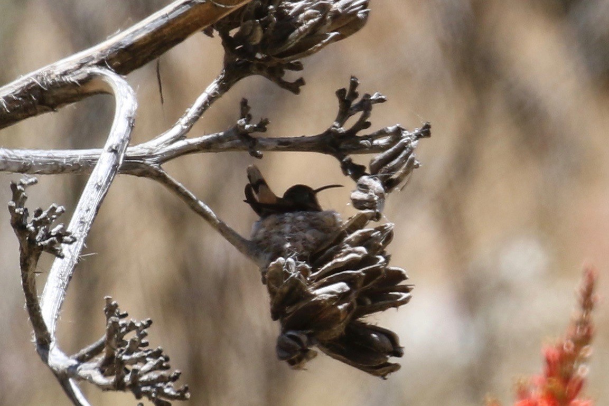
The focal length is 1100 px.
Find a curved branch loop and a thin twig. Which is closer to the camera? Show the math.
Curved branch loop: at (92, 194), depth ≈ 48.6 cm
Thin twig: at (204, 212), depth ≈ 54.8 cm
Depths: 48.6 < 54.8
Closer: curved branch loop
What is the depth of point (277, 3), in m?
0.568
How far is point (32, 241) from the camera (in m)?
0.450
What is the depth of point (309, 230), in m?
0.534
